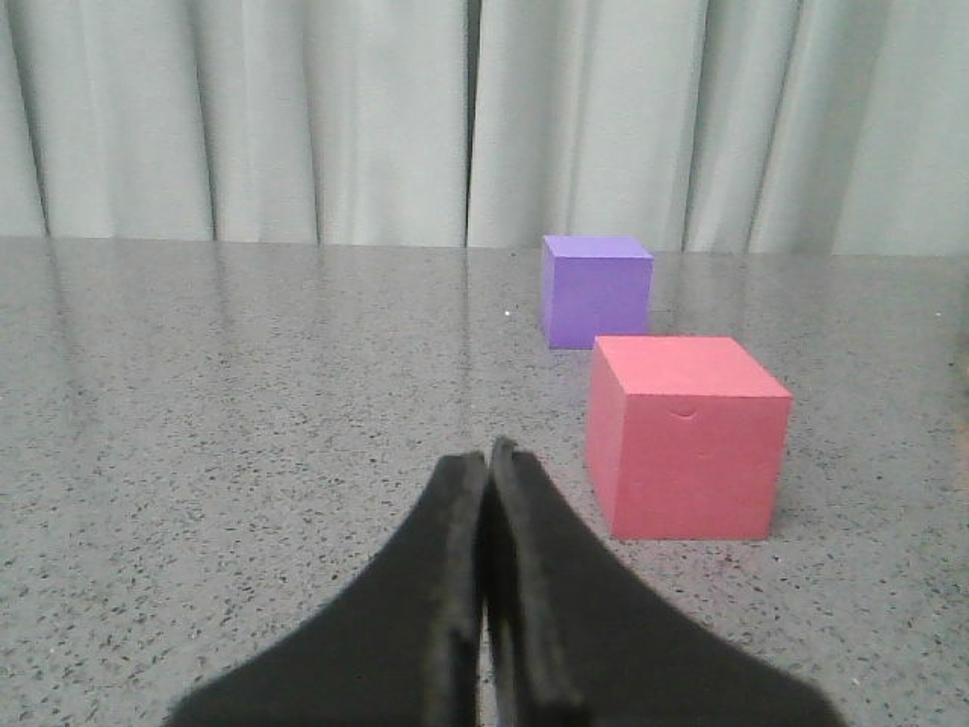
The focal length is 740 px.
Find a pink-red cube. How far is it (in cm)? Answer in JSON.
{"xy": [688, 415], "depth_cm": 26.3}
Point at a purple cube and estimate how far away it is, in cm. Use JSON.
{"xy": [594, 276], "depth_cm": 45.2}
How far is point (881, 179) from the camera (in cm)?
72.4
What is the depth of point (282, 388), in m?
0.40
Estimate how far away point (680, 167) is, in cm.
69.8
